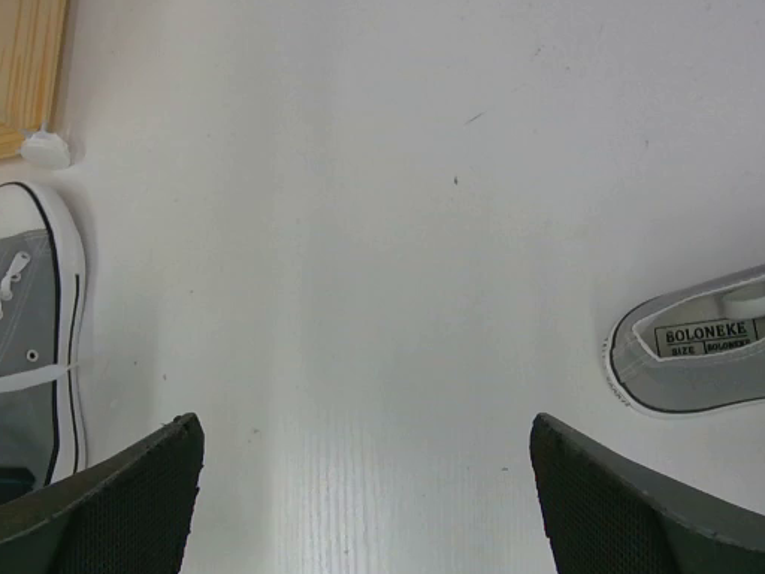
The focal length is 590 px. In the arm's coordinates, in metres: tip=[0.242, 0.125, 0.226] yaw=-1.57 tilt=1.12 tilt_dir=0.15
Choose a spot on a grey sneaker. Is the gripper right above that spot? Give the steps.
Grey sneaker: pixel (764, 332)
Spot straight below the gripper: (466, 458)
Error right in the picture: about 0.153 m
Error up in the picture: about 0.056 m
Picture right, in the arm's axes = (cos(yaw), sin(yaw)) = (cos(-1.57), sin(-1.57)) = (0.001, -1.000)
Picture up, in the arm's axes = (-sin(yaw), cos(yaw)) = (1.000, 0.001)
Move = error right * picture right + error up * picture up = 0.153 * (0.001, -1.000) + 0.056 * (1.000, 0.001) = (0.056, -0.153) m
Goal = tip + move = (0.242, 0.125) + (0.056, -0.153) = (0.298, -0.028) m
Distance to move = sqrt(0.056^2 + (-0.153)^2) = 0.163 m
Lined up (within 0.02 m)? 0.163 >= 0.02, so no
